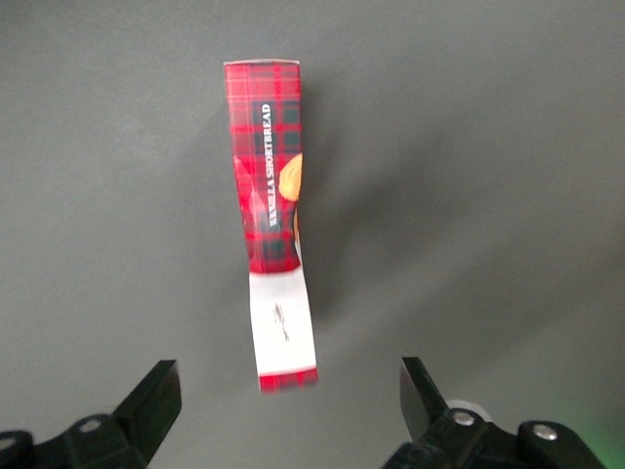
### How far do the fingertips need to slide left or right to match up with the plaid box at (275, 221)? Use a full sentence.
The left/right gap between the gripper fingers and the plaid box at (275, 221) measures 1.1 cm left.

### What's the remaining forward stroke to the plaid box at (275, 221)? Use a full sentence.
The approach-axis offset between the TCP and the plaid box at (275, 221) is 7.5 cm.

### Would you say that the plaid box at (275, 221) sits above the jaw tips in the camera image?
Yes.

